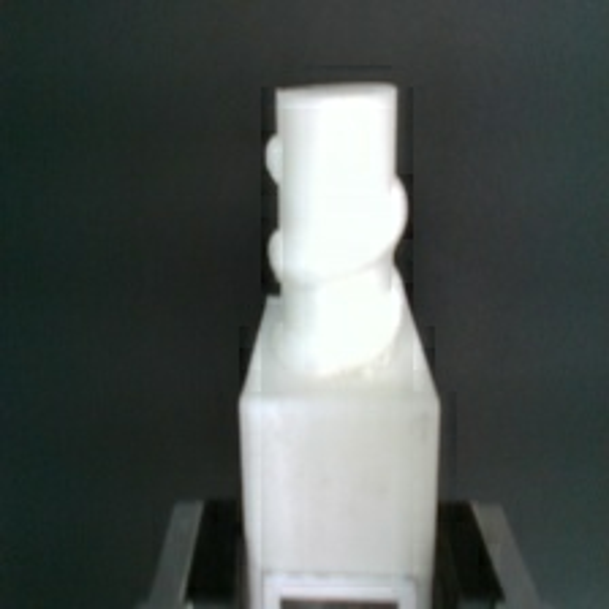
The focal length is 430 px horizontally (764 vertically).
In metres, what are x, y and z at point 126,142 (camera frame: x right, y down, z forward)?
(-0.053, -0.026, 0.125)

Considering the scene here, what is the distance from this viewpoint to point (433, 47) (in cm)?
11.3

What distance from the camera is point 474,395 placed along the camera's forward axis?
4.96 inches

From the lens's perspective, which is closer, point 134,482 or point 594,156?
point 594,156

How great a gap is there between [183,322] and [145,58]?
4.4 cm

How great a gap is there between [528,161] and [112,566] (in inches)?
5.88

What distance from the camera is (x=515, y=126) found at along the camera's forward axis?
0.11 meters

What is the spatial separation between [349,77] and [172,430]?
0.270ft

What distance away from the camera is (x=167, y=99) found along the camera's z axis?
12.2 centimetres

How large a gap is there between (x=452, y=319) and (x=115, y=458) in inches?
4.31

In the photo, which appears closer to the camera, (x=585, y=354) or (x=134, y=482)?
(x=585, y=354)

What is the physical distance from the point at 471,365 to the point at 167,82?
0.10 m

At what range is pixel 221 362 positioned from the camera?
0.13m

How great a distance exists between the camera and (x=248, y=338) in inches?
5.15

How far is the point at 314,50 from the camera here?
116 millimetres

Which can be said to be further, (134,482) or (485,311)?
(134,482)

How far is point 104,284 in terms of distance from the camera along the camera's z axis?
0.13m

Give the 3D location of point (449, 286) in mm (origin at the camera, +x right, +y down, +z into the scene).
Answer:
(40, -2, 122)

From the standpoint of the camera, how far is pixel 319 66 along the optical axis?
0.12m

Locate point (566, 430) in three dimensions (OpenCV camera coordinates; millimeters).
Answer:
(75, 21, 125)
